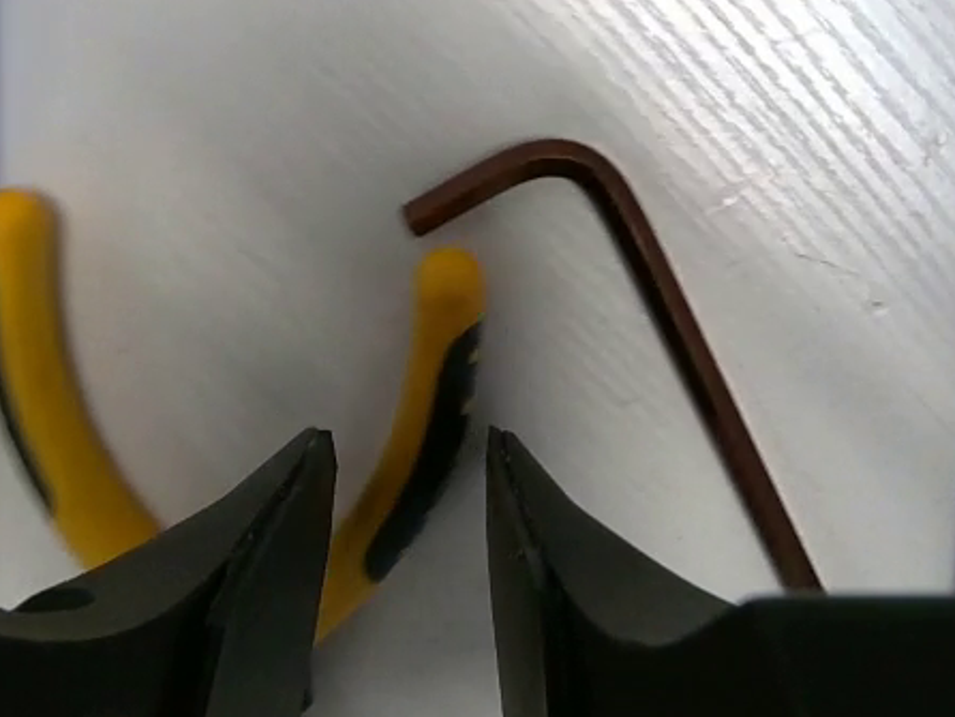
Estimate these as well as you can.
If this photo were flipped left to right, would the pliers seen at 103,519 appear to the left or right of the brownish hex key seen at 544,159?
right
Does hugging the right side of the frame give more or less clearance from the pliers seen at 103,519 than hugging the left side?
more
